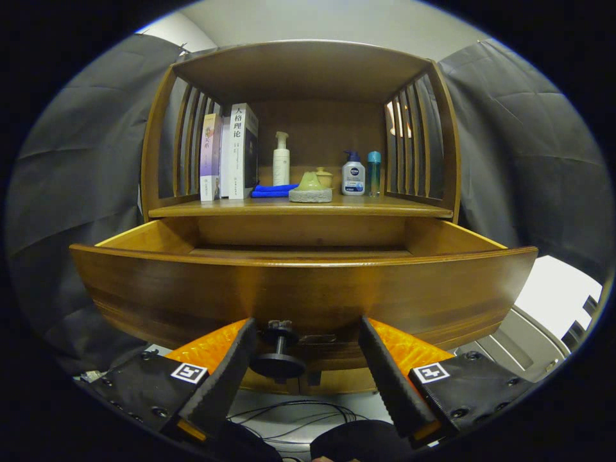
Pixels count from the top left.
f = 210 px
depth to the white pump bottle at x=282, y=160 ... 50.1 centimeters.
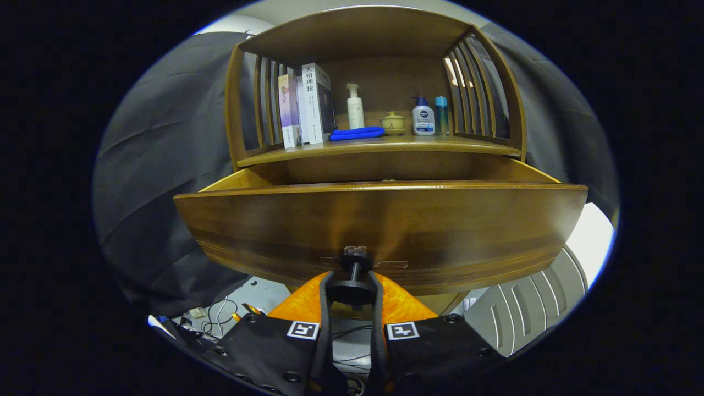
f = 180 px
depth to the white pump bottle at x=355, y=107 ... 42.6 centimeters.
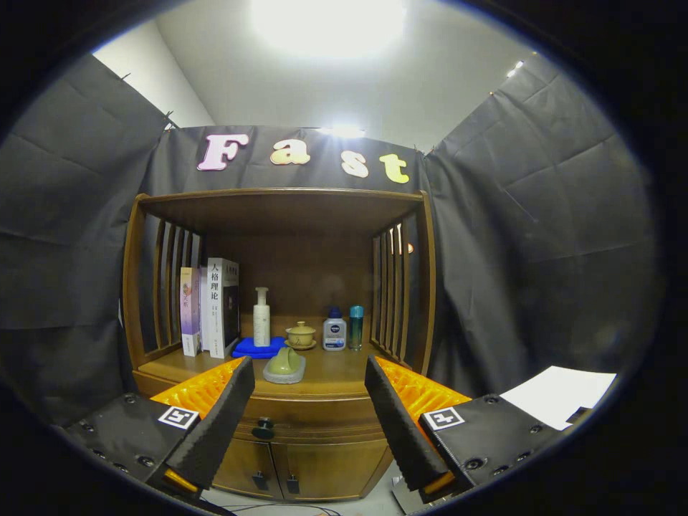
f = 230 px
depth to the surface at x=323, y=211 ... 46.2 centimeters.
